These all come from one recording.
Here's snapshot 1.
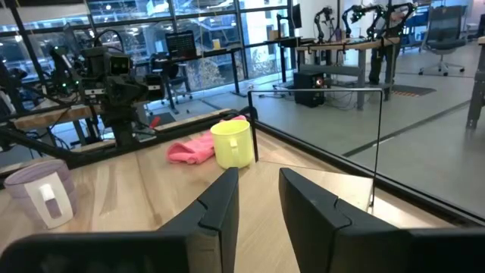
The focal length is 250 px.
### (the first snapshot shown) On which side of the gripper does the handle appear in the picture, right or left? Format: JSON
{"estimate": "left"}

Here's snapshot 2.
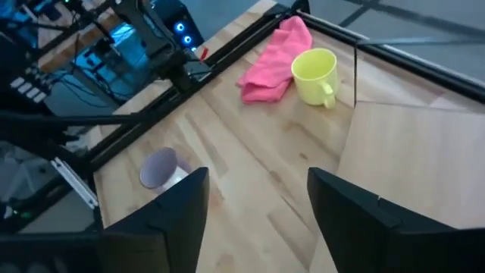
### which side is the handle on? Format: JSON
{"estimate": "right"}

